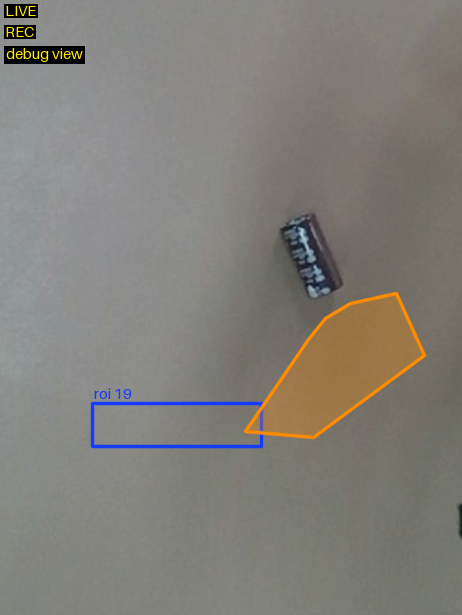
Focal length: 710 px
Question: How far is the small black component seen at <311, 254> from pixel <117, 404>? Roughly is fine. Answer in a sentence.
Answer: The distance is about 0.19 metres.

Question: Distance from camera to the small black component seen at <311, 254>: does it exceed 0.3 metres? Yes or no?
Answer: Yes

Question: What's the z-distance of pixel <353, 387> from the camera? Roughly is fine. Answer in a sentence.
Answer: It's about 0.59 metres away.

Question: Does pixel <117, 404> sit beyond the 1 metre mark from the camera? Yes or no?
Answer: No

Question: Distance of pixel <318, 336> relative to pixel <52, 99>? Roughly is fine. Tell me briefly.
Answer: 0.28 metres

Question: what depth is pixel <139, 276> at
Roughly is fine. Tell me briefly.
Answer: Maybe 0.55 metres.

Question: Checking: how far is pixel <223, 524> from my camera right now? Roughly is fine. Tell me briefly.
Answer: Around 0.58 metres.

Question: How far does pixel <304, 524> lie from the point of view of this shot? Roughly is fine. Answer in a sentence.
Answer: Its depth is about 0.59 metres.

